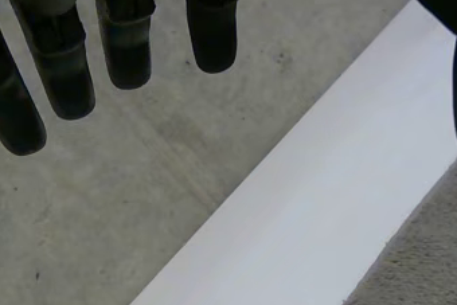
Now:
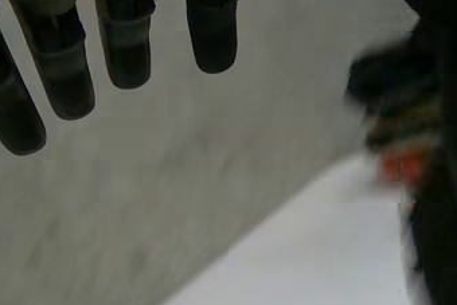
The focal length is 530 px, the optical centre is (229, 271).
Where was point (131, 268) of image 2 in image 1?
[278, 69]
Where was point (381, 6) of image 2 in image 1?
out of view
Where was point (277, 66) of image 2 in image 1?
out of view
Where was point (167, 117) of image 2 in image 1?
out of view
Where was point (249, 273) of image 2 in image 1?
[406, 42]
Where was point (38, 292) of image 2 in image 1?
[197, 100]
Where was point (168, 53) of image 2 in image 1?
out of view
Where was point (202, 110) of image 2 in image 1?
out of view
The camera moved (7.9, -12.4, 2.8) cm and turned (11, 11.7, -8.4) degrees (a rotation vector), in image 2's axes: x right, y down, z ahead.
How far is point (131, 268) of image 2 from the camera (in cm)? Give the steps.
Same point in image 1: (278, 69)
Lens distortion: small
With the camera's turn undone = (278, 69) rotated by (-11, -11.7, 8.4) degrees = (190, 180)
Parallax in y = 180 - 268 = -88 px
Pixels from centre = 180 - 271 = -91 px
Depth = (focal length × move down - pixels from centre × move ahead) / parallax = (530 × (-12.4) - (-91) × 2.8) / (-88) = (-6572 - (-254.8)) / (-88) = -6317.2 / (-88) = 71.8 cm
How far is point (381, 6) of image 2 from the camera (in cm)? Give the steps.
Same point in image 1: out of view, so can't triangulate
Depth ≈ 105.0 cm
